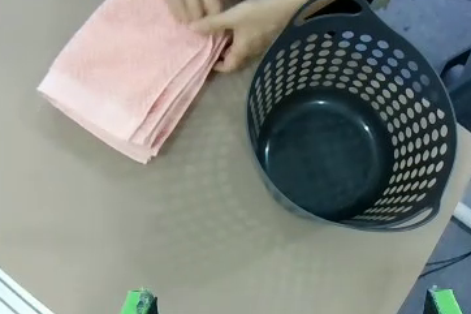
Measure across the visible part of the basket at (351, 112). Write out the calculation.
Physical span ~ 26.1 cm
Edges: (268, 51), (437, 209)
Span in pixels = sqrt((437 - 268)**2 + (209 - 51)**2) = 231 px
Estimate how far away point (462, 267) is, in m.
1.637
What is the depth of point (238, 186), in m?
0.685
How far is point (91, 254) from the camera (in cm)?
64.6
